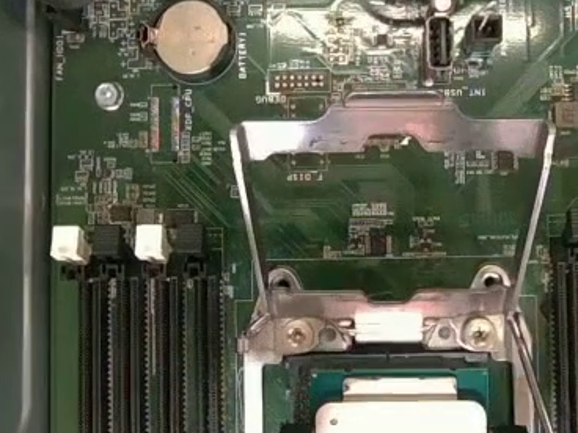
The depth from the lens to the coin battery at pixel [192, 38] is 6.6 in.
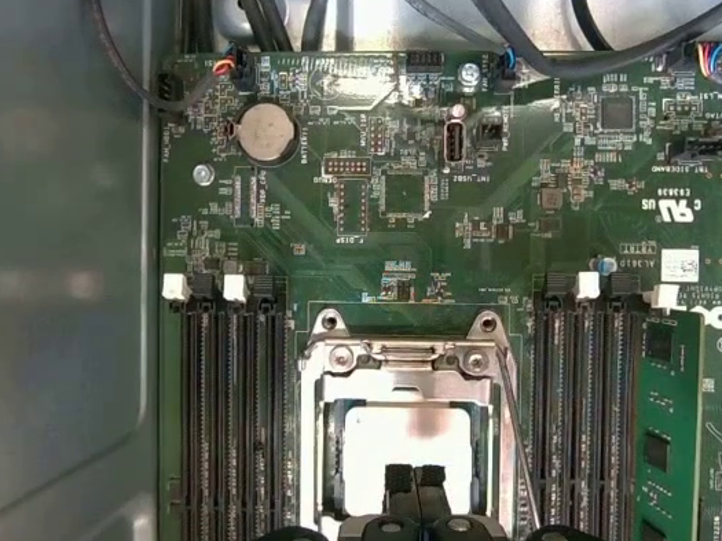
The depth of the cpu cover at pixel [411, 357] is 7.3 in.
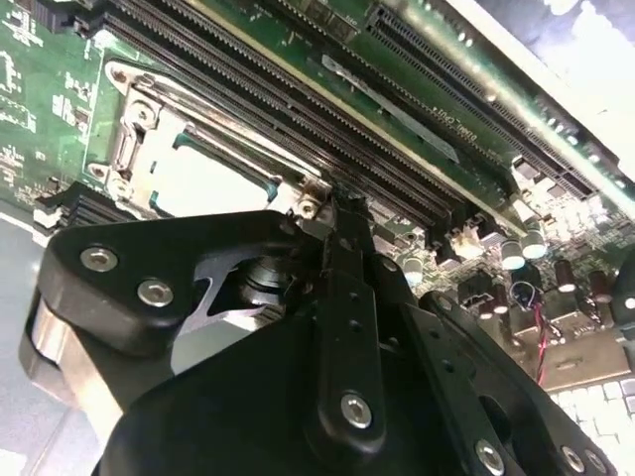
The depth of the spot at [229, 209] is 6.4 in.
